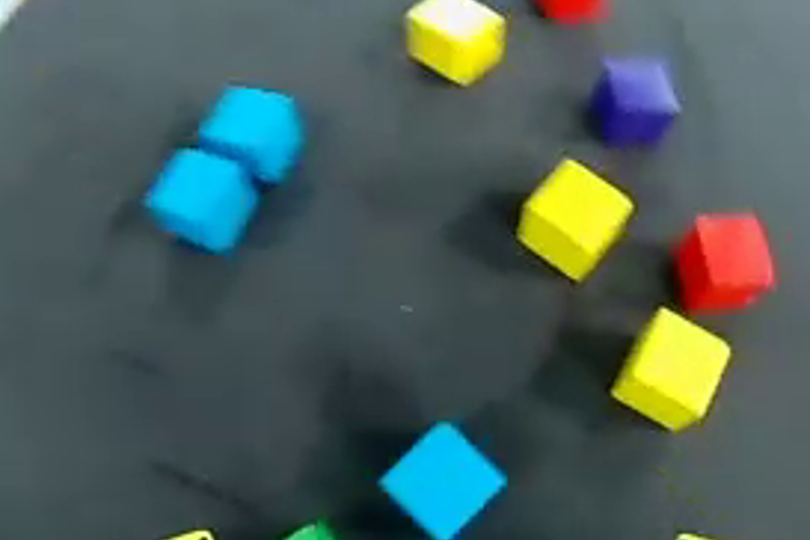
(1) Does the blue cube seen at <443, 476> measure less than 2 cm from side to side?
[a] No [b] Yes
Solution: [a]
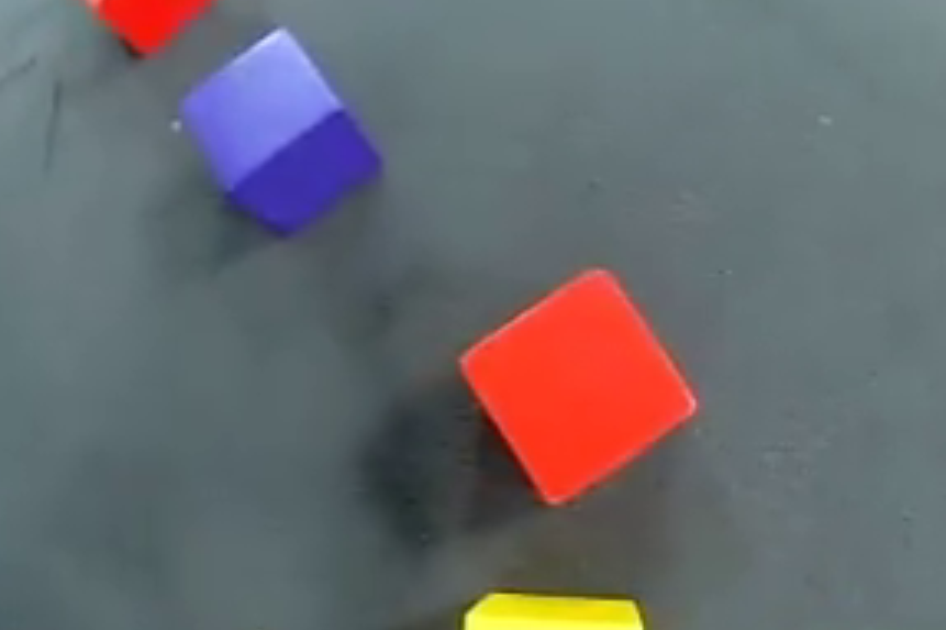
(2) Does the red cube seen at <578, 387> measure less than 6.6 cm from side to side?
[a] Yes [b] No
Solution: [a]
